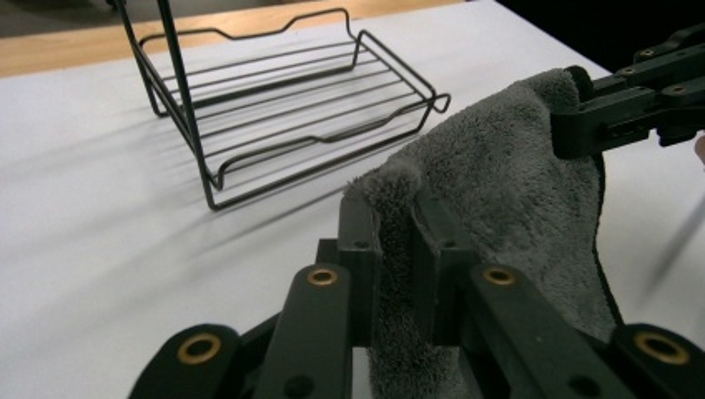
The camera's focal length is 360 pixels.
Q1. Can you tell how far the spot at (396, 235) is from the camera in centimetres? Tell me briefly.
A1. Maybe 9.9 centimetres.

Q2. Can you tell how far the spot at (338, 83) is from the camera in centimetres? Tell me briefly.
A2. Maybe 36.1 centimetres.

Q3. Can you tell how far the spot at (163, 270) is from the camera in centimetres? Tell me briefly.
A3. Maybe 21.0 centimetres.

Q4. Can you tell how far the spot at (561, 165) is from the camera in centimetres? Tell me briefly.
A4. Maybe 16.8 centimetres.

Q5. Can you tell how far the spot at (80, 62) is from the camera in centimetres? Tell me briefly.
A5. Maybe 33.3 centimetres.

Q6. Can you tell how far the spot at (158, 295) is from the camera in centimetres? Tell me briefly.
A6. Maybe 20.0 centimetres.

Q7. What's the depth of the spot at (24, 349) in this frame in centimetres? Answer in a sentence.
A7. Its depth is about 17.2 centimetres.

